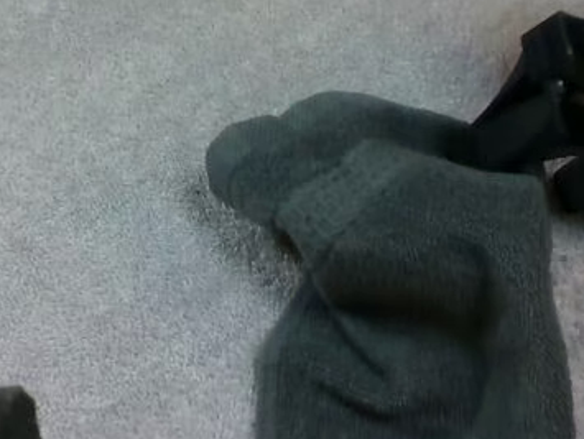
The towel at (x=412, y=331) has a depth from the camera of 16.9 inches.
The depth of pixel (x=112, y=135) is 18.6 inches.
Along the camera's viewing axis, pixel (x=193, y=360) is 16.6 inches out.
Relative to the camera, pixel (x=397, y=378) sits at a depth of 16.6 inches.
Seen from the camera, pixel (x=94, y=78) lies at a depth of 19.2 inches.
The segment joining pixel (x=94, y=78) and the towel at (x=412, y=331) has a length of 7.7 inches.
Checking pixel (x=140, y=23) against pixel (x=239, y=336), the farther from the camera turns out to be pixel (x=140, y=23).
The range from the camera to pixel (x=277, y=346) is 16.9 inches.
